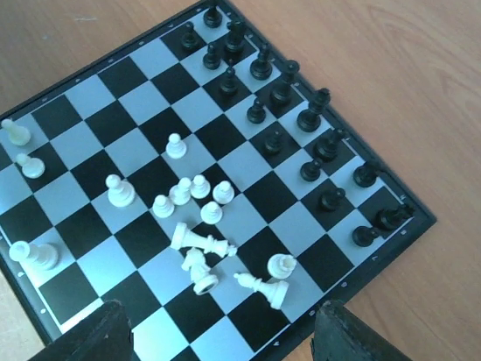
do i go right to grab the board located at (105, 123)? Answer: no
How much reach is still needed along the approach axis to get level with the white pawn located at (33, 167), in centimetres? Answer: 16.7 centimetres
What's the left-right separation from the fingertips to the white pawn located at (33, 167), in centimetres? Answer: left 14.3 centimetres
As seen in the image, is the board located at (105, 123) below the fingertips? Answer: no
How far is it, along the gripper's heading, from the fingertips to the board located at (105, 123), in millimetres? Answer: 204 millimetres
